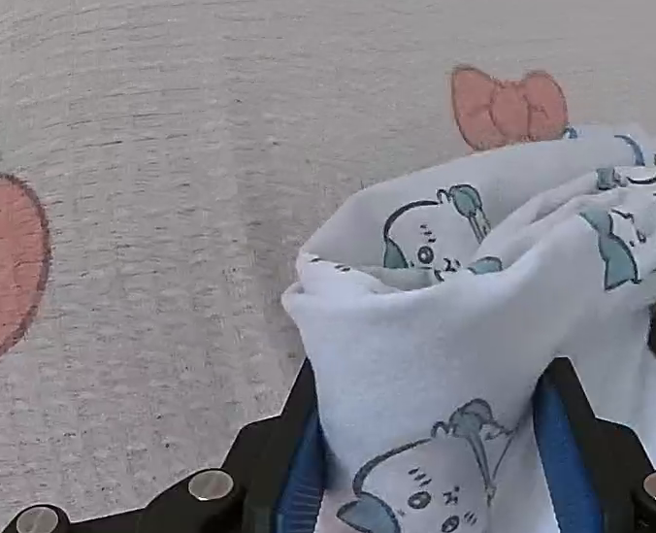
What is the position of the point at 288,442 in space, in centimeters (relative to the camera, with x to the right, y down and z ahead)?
(-0.7, 2.9, 9.5)

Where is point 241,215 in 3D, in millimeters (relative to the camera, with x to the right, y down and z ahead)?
(-28, -16, 189)

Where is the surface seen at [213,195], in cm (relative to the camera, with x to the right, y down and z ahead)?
(-3.7, -2.2, 18.7)

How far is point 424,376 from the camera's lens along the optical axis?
10.1 cm

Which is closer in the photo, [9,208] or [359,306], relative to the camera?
[359,306]

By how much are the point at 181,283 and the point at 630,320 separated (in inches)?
4.98

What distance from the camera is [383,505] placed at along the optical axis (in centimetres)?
10.7

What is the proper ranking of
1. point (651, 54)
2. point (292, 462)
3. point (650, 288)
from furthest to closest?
point (651, 54) > point (650, 288) > point (292, 462)

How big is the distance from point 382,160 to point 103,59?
104 millimetres

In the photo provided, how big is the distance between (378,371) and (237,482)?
0.031 metres

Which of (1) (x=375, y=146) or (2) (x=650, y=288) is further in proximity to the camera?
(1) (x=375, y=146)

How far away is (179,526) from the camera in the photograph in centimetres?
7.5

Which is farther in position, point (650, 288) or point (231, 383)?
point (231, 383)

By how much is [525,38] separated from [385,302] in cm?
19.1

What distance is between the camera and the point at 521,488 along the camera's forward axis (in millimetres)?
115

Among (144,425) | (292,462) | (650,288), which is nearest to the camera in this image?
(292,462)

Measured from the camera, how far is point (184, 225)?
18.3 centimetres

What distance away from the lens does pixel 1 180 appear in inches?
6.66

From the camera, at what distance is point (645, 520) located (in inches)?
2.74

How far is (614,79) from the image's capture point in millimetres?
248

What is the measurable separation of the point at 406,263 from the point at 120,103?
0.120m

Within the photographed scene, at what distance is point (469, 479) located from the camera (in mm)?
109

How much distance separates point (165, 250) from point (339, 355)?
9.7cm
